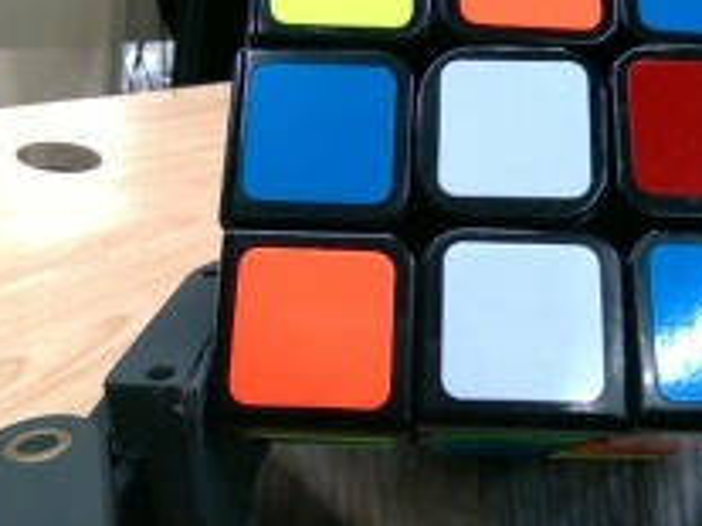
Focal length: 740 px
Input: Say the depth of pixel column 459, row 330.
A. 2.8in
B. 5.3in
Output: A.
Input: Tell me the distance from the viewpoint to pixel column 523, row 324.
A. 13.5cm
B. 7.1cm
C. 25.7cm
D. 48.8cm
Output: B.
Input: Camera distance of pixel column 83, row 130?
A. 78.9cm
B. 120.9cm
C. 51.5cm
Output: C.
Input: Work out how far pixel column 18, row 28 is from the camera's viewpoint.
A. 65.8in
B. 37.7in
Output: A.
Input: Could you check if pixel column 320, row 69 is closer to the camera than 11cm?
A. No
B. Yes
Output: B.
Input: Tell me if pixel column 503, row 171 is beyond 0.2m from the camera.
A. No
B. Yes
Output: A.
